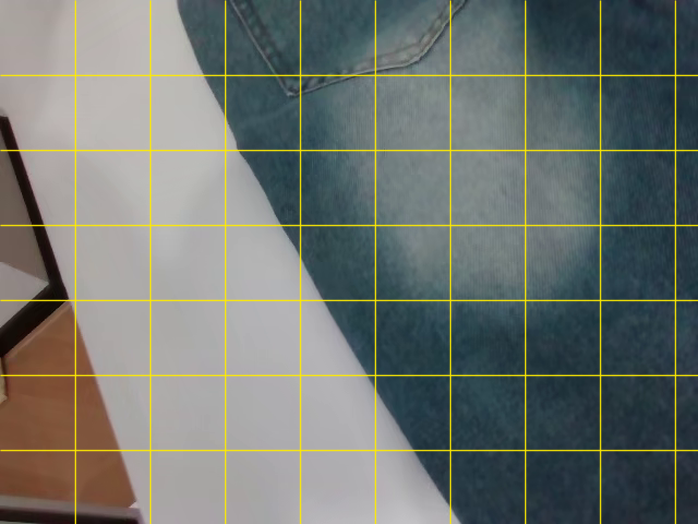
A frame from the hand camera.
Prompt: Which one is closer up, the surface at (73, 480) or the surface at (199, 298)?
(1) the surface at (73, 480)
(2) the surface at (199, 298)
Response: 2

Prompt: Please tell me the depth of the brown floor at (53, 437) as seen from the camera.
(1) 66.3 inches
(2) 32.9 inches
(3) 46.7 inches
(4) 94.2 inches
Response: 3

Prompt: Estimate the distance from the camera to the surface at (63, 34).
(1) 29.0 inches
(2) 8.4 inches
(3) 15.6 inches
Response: 3

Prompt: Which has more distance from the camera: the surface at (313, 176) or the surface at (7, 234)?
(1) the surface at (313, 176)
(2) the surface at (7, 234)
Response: 2

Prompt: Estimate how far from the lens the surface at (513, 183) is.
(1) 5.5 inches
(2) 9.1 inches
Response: 2

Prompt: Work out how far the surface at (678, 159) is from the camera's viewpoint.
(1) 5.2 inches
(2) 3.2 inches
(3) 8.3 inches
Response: 3

